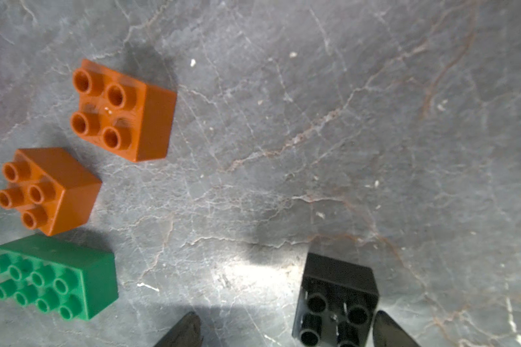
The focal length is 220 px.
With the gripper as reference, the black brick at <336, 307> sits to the right.
